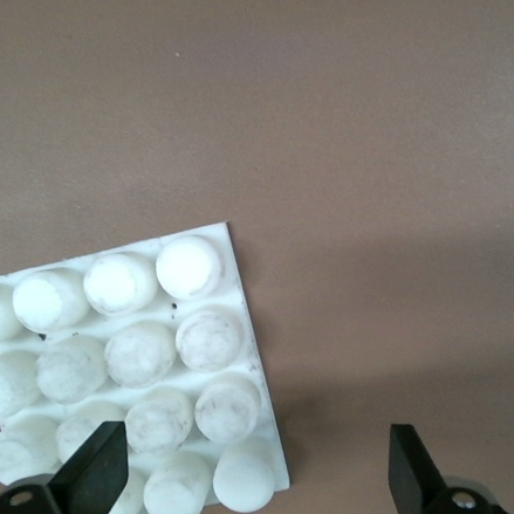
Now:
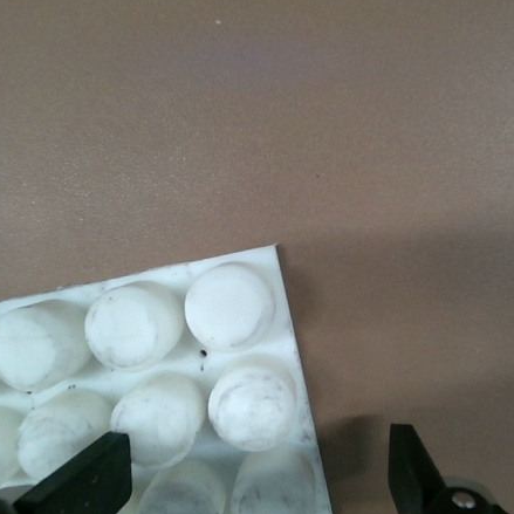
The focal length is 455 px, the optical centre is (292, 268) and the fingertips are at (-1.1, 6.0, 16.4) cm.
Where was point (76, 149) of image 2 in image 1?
[74, 153]
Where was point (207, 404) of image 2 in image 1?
[175, 339]
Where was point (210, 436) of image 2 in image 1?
[179, 366]
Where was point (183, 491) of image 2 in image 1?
[159, 404]
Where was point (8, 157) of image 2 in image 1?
[23, 161]
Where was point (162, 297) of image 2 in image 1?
[140, 263]
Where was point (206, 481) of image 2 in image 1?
[177, 399]
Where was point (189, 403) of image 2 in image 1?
[161, 339]
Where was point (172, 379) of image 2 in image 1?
[150, 324]
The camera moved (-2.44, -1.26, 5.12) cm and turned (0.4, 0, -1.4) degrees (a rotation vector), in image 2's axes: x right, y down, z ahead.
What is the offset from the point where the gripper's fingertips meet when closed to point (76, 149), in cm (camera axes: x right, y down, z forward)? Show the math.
In image 1: (74, 153)
Lens distortion: small
With the camera's turn undone = (74, 153) rotated by (-0.4, 0, 1.4) degrees = (77, 151)
Disparity in y = 151 - 149 = 2 px, too small to triangulate
Estimated depth ≈ 15.4 cm
Right of the camera = (x - centre x) × depth / focal length = (76 - 292) × 15.4 / 455 = -7.3 cm
Down from the camera = (y - centre y) × depth / focal length = (149 - 268) × 15.4 / 455 = -4.0 cm
From the fingertips = (right, down, depth) - fingertips = (-7.3, -4.0, 15.4) - (-1.1, 6.0, 16.4) = (-6.2, -10.0, -1.0) cm
Between the fingers? no
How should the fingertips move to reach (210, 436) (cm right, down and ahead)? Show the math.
In image 1: (179, 366)
Lens distortion: small
With the camera's turn undone = (179, 366) rotated by (-0.4, 0, 1.4) degrees = (176, 367)
Disparity in y = 367 - 436 = -69 px
Pixels from centre = 367 - 268 = 99 px
Depth = (focal length × move down - pixels from centre × move ahead) / disparity = (455 × (-1.26) - 99 × 5.12) / (-69) = (-573.3 - 506.88) / (-69) = -1080.18 / (-69) = 15.7 cm
Right of the camera = (x - centre x) × depth / focal length = (210 - 292) × 15.7 / 455 = -2.8 cm
Down from the camera = (y - centre y) × depth / focal length = (436 - 268) × 15.7 / 455 = 5.8 cm
From the fingertips = (right, down, depth) - fingertips = (-2.8, 5.8, 15.7) - (-1.1, 6.0, 16.4) = (-1.7, -0.2, -0.7) cm
Between the fingers? yes
